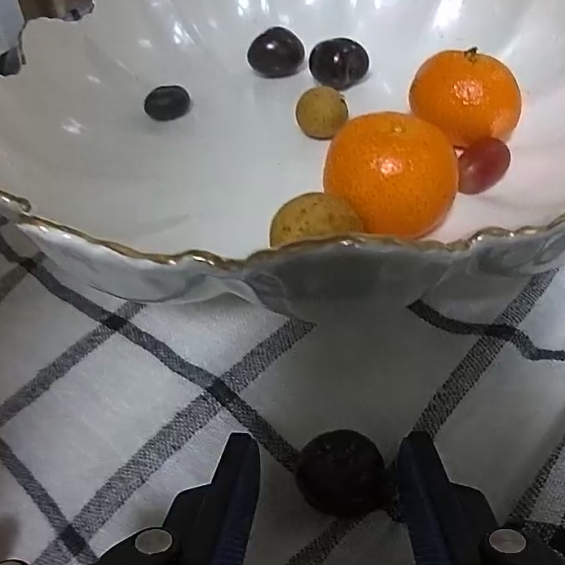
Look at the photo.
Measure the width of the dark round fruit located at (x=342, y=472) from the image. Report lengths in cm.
~2.2 cm
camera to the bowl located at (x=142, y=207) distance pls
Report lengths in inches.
~7.2 in
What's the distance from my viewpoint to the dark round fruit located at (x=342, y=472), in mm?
~119 mm
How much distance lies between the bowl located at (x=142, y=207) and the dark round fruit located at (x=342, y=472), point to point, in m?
~0.127 m
